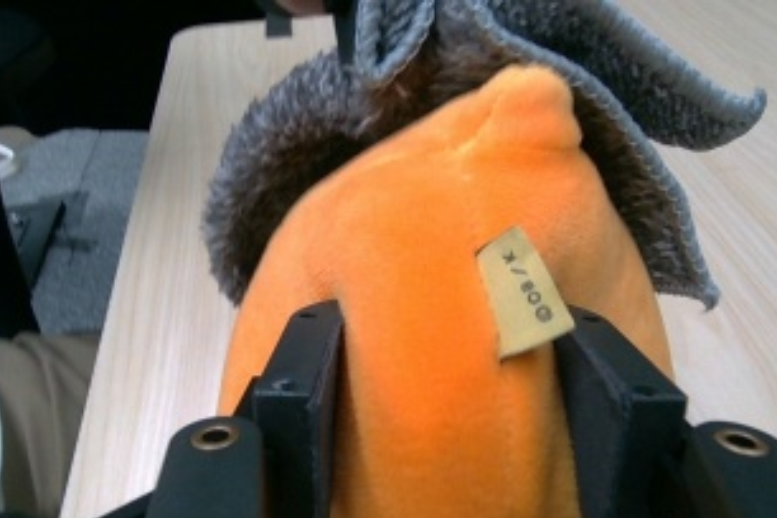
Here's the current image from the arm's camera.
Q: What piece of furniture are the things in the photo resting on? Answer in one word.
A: Table
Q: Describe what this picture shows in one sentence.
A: A black two-jaw gripper is around an orange plush item with a small tan tag, with fuzzy gray and brown material behind it on a light wood-grain table.
Q: Width across the small tan label @ x=524, y=295, please.
A: 1.1 cm
Q: Calculate the distance from the orange plush toy @ x=422, y=255 to the object @ x=613, y=77.
A: 8.1 cm
Q: depth from camera for the object @ x=613, y=77
A: 13.3 cm
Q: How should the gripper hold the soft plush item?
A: Squeeze it gently from both sides
